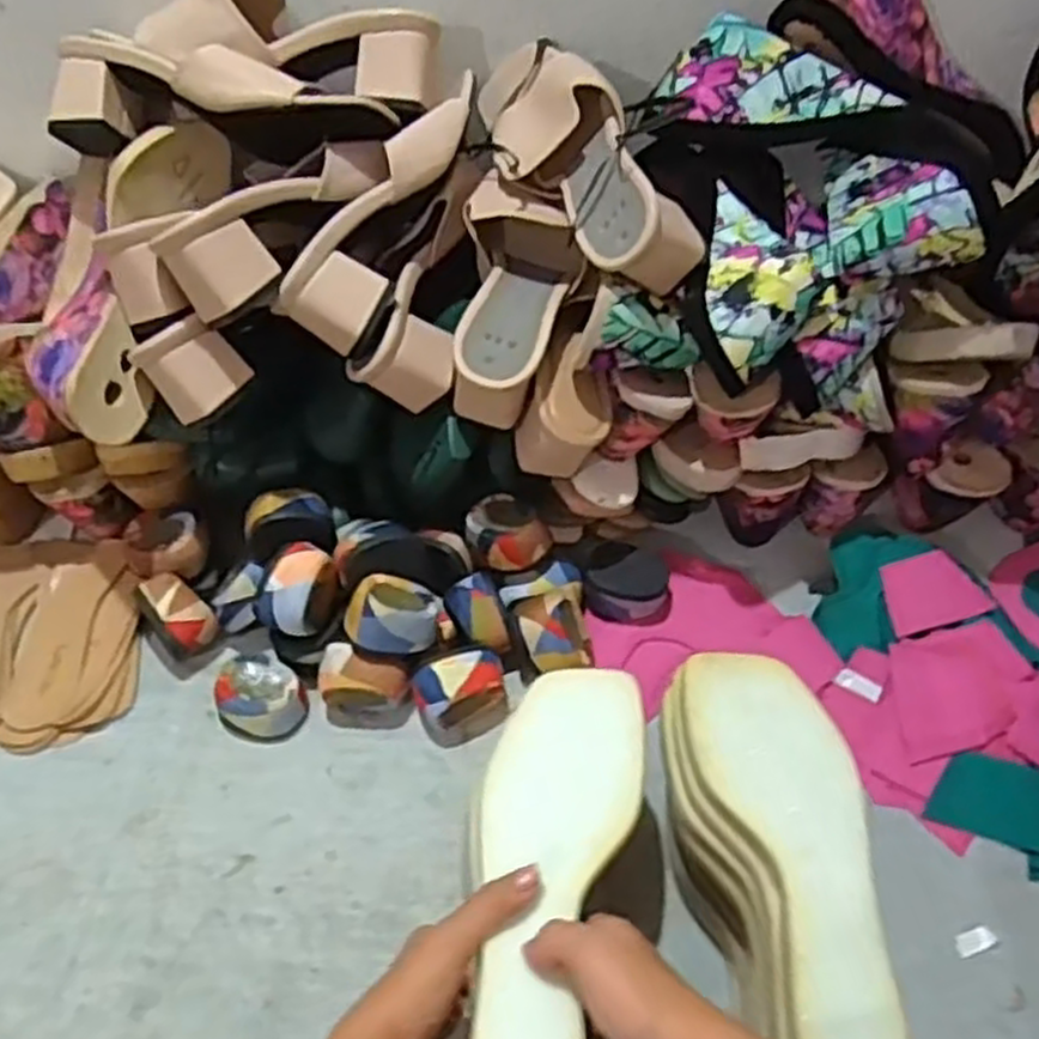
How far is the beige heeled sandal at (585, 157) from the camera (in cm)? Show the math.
Edge pixels: (497, 67), (697, 266)
True span ~ 19.0 cm
Apparent span = sqrt((697 - 497)**2 + (266 - 67)**2) = 282 px
Focal length ~ 950 px
Depth = focal length * true span / apparent span = 950 * 19.0 / 282 = 64.0 cm
